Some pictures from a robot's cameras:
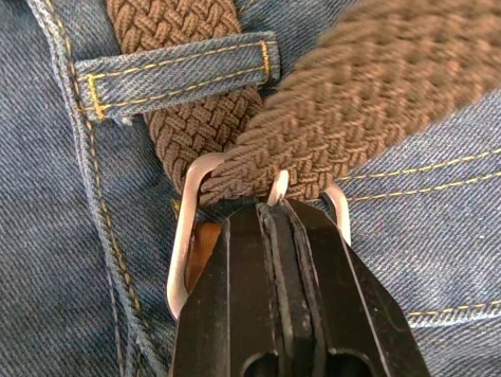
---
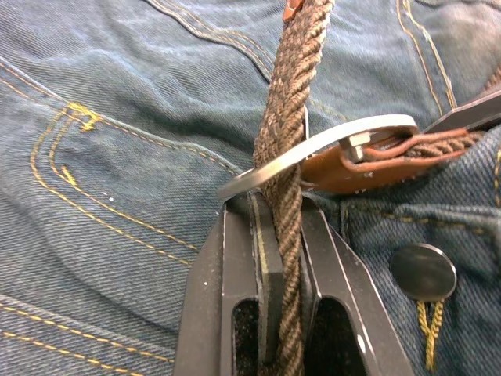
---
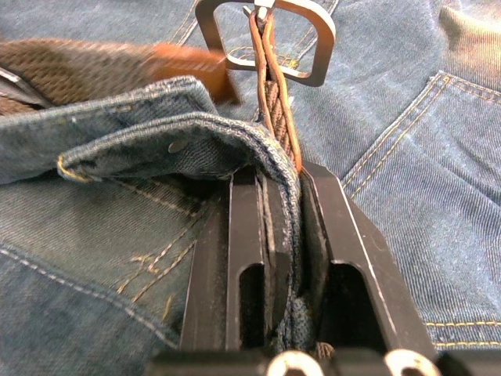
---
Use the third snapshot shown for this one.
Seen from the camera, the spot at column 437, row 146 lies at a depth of 14.3 cm.
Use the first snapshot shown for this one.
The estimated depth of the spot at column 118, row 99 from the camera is 9.7 cm.
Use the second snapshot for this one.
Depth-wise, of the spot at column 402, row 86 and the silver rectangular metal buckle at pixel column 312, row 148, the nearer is the silver rectangular metal buckle at pixel column 312, row 148.
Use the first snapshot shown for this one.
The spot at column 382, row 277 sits 10.0 cm from the camera.
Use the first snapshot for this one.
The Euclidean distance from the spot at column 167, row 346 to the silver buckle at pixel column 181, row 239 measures 2.4 cm.
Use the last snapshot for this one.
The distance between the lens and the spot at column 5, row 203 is 11.0 cm.
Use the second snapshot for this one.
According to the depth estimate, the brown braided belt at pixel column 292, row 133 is 6.7 cm from the camera.
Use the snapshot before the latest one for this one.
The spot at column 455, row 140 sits 7.5 cm from the camera.
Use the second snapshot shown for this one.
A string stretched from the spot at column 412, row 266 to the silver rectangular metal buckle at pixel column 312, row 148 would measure 4.3 cm.
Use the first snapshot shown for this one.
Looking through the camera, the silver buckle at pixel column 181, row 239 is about 9.0 cm away.
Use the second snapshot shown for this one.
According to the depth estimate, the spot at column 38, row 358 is 8.5 cm from the camera.
